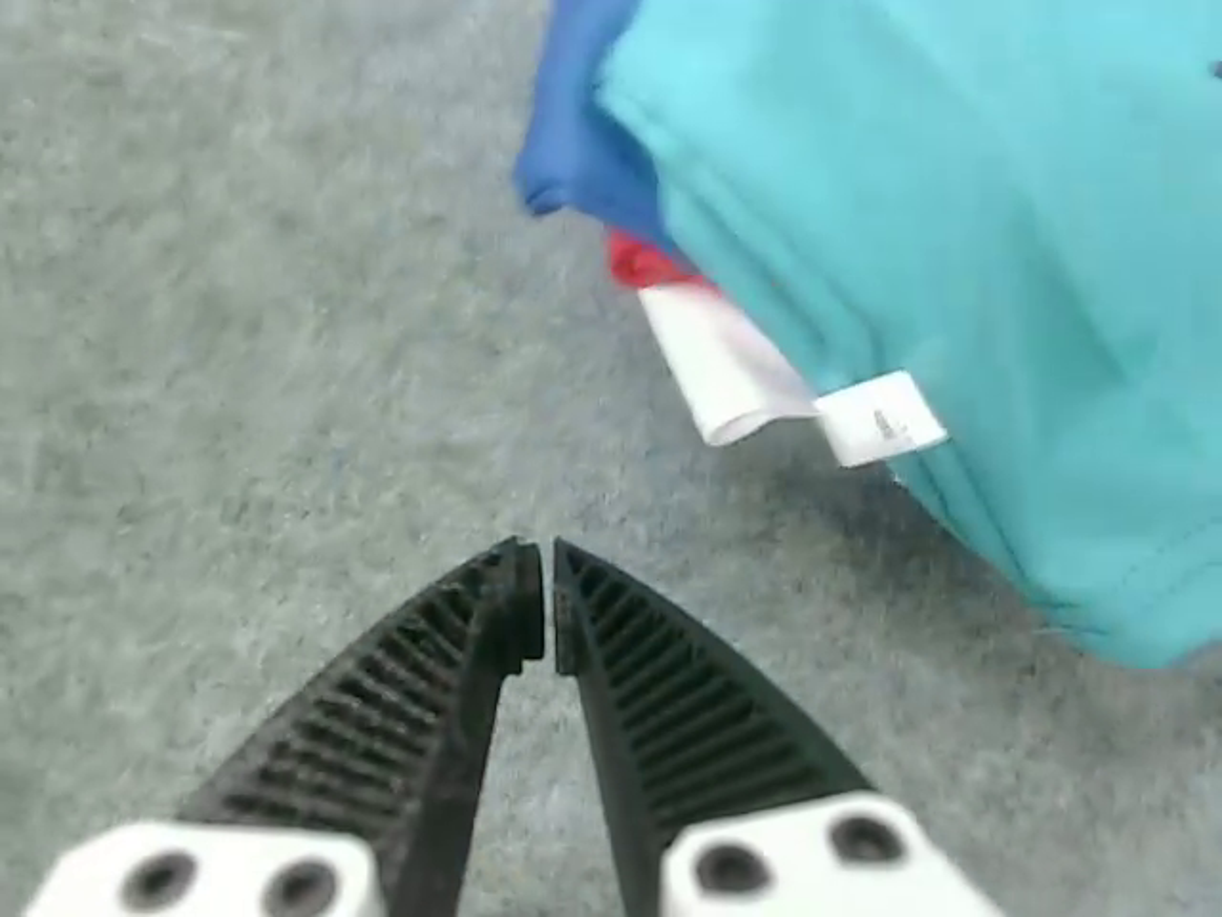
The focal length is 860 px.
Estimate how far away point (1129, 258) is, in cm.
13.4
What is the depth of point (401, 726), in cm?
9.2
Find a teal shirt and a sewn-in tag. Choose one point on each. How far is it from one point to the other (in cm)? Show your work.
Teal shirt: at (957, 191), depth: about 13.3 cm
Sewn-in tag: at (881, 419), depth: about 14.7 cm
Gap across the image: about 3.5 cm
Depth gap = 14.7 - 13.3 = 1.4 cm
Total distance = sqrt(gap across the image^2 + depth gap^2) = sqrt(3.5^2 + 1.4^2) = 3.8 cm
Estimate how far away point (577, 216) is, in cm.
20.5
